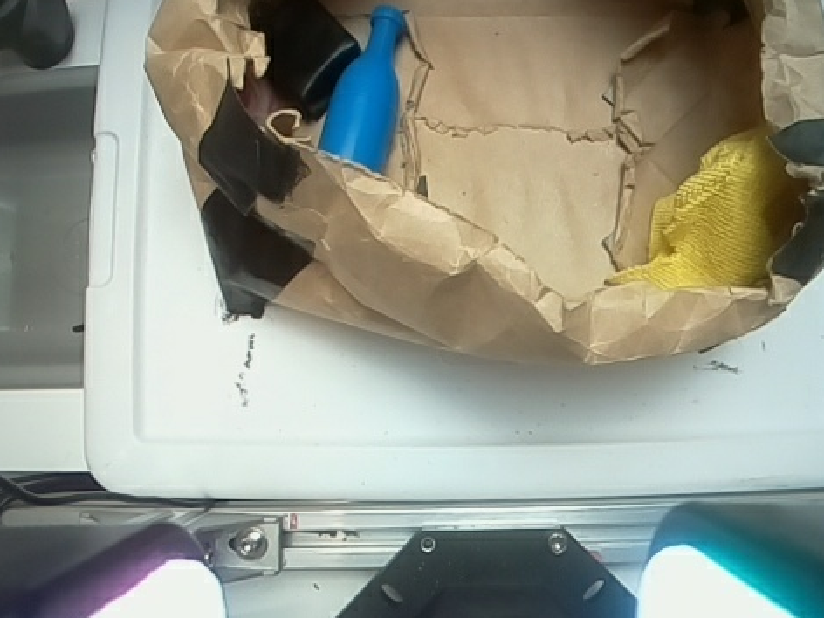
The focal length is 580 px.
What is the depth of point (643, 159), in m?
0.293
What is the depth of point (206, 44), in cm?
19.5
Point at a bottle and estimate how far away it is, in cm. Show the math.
Pixel: (362, 119)
Edges: (341, 77), (398, 93)
Size in the image = √((398 − 341)² + (93 − 77)²) = 59 px
True size ≈ 2.9 cm
Depth = focal length × true size ÷ size in the image = 580 × 2.9 ÷ 59 = 28.5 cm
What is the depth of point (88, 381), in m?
0.291
